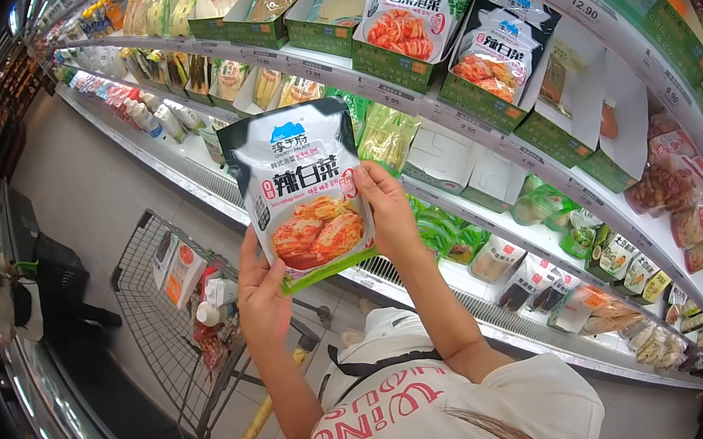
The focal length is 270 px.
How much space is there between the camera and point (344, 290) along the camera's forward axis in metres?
1.446

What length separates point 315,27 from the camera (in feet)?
1.252

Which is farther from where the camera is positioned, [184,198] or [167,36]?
[184,198]

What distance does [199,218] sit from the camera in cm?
163.6

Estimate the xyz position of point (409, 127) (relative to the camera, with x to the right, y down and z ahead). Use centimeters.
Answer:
(14.9, -24.0, 67.5)

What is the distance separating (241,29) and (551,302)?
1.360 metres

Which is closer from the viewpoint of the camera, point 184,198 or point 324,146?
point 324,146

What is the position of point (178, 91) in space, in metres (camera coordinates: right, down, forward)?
(-0.670, -0.478, 0.805)

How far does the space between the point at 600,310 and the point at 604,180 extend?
2.669ft

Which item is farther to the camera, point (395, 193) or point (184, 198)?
point (184, 198)

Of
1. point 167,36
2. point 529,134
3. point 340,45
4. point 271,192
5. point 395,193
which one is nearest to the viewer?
point 271,192

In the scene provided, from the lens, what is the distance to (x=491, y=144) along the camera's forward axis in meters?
0.398

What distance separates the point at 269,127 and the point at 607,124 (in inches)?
26.09

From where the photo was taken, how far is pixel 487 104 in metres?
0.341

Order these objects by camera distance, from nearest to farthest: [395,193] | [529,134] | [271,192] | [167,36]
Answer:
1. [271,192]
2. [395,193]
3. [529,134]
4. [167,36]

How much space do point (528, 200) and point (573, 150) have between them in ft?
0.867

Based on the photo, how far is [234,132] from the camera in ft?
0.835

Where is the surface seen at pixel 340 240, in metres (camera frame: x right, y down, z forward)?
(-0.014, 0.026, 0.326)

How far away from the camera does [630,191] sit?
33.3 cm

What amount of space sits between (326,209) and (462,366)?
282mm

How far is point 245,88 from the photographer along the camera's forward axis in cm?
73.7

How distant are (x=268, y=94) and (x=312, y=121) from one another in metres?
0.580

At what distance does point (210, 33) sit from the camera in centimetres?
44.9
